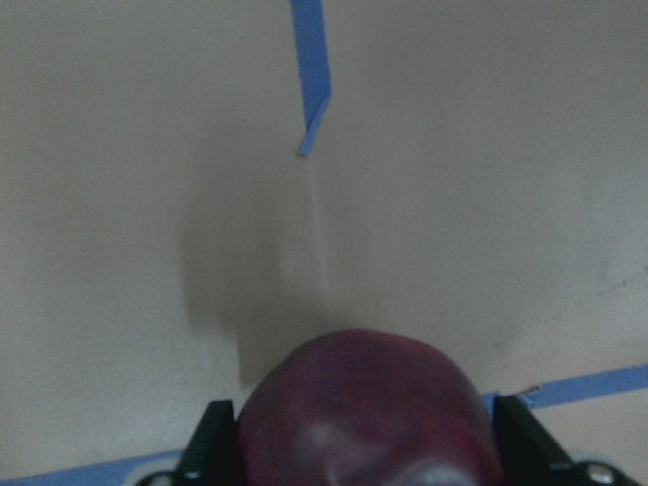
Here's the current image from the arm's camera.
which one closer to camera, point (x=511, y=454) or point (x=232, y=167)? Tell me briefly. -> Point (x=511, y=454) is nearer.
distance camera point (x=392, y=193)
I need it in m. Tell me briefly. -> Estimated at 0.160 meters.
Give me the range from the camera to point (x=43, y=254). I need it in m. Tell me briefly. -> It's about 0.153 meters away.
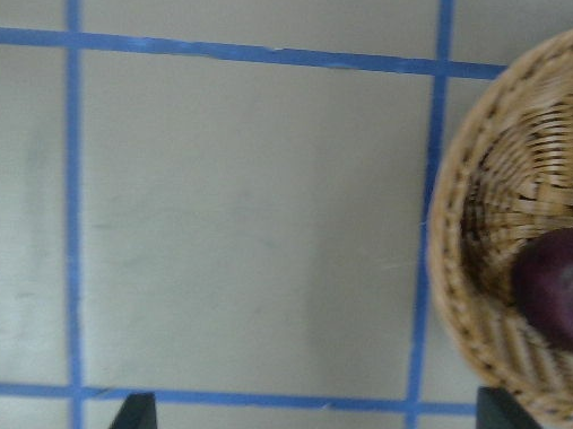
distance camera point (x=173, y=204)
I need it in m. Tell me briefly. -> Estimated at 0.343 meters.
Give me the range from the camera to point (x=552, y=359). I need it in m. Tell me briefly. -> It's about 0.360 meters away.
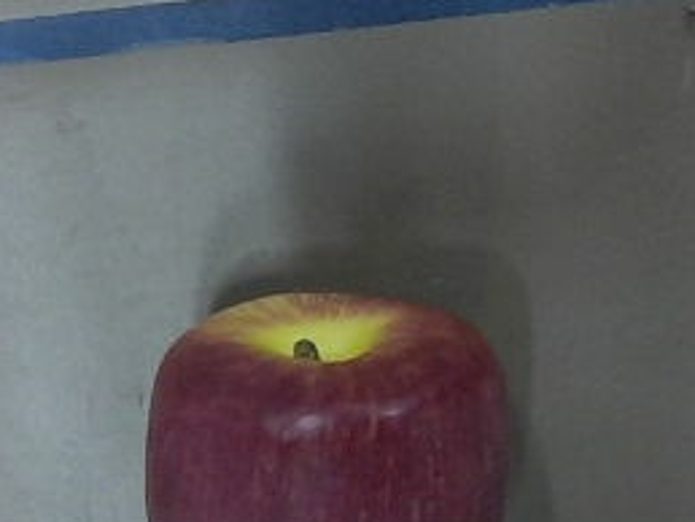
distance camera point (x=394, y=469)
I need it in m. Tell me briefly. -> Estimated at 0.229 meters.
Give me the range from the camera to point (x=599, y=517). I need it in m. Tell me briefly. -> It's about 0.304 meters away.
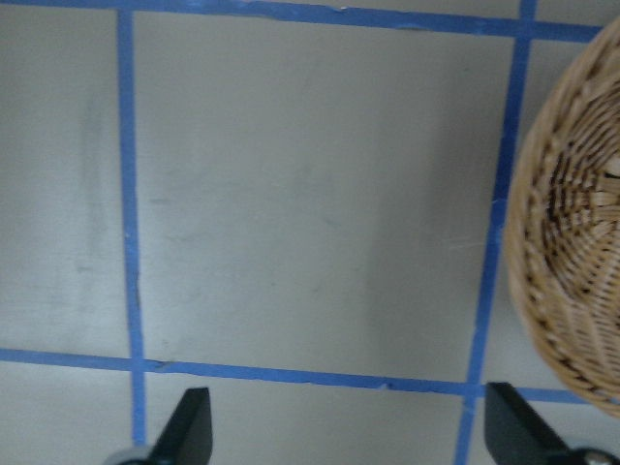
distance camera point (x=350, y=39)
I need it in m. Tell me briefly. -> Estimated at 0.264 meters.
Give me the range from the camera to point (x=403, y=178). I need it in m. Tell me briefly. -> It's about 0.282 meters away.
